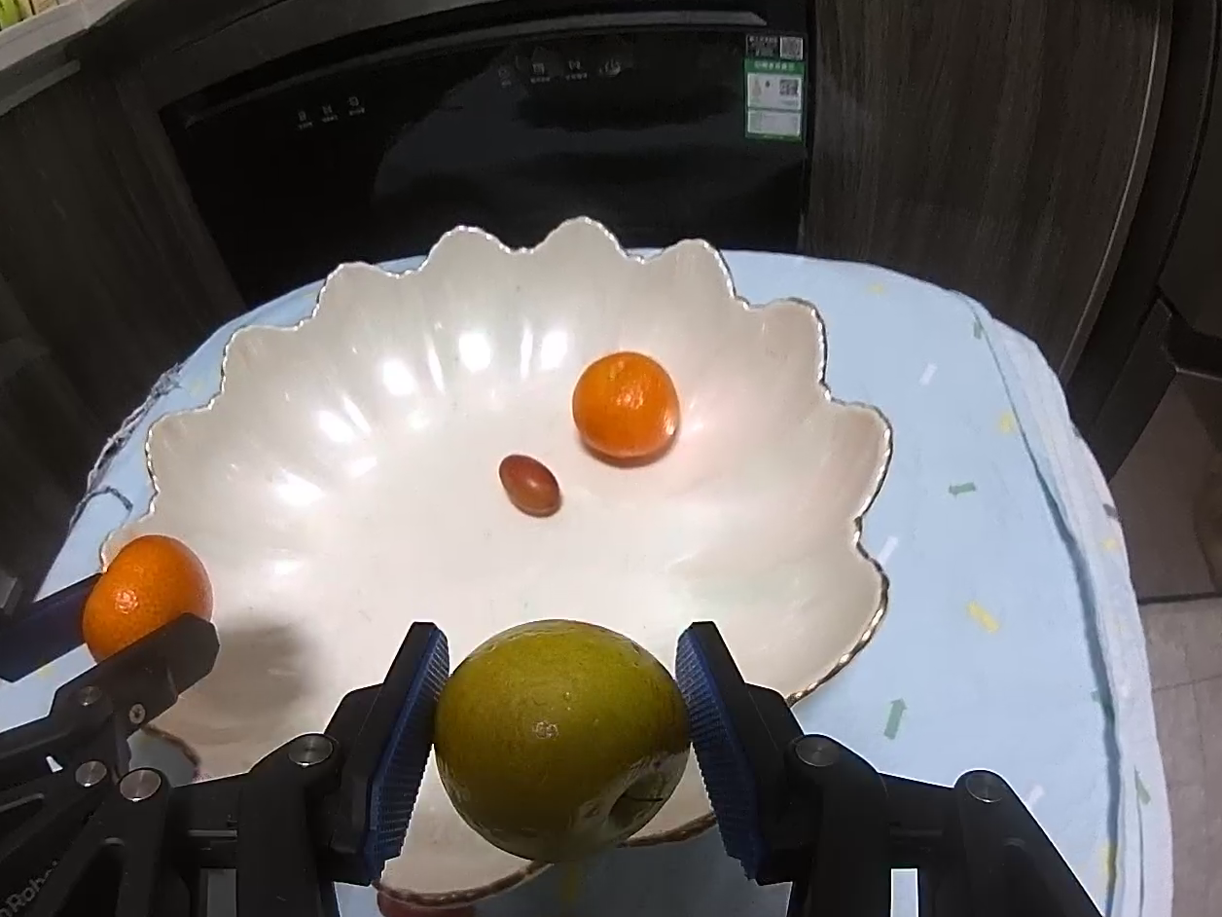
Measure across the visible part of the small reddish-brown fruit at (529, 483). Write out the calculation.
Real size ≈ 2.8 cm
Edge pixels: (512, 455), (548, 516)
Size in the image = sqrt((548 - 512)^2 + (516 - 455)^2) = 71 px
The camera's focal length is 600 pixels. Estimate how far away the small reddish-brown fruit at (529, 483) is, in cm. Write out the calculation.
Distance = focal length * real size / size in the image = 600 * 2.8 / 71 = 23.7 cm
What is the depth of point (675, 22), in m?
0.328
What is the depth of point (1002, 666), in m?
0.167
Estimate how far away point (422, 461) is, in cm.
27.1
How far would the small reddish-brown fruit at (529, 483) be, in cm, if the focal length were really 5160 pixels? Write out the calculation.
Distance = focal length * real size / size in the image = 5160 * 2.8 / 71 = 203.5 cm
